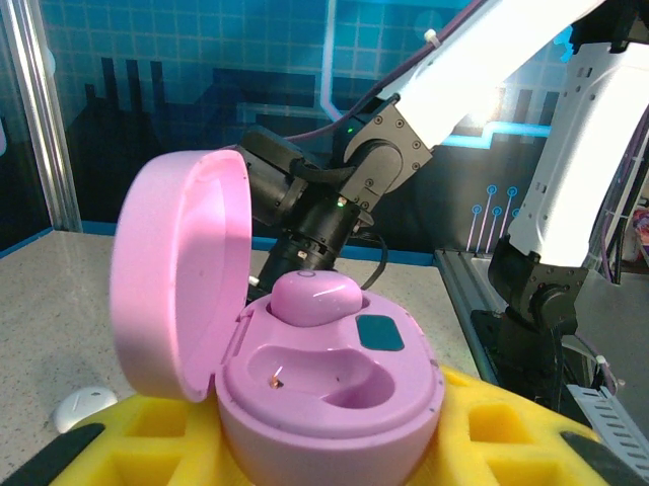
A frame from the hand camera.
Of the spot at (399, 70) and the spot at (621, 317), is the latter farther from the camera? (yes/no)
Yes

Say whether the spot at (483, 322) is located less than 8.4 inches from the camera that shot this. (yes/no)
No

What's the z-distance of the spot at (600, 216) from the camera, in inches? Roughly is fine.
Approx. 25 inches

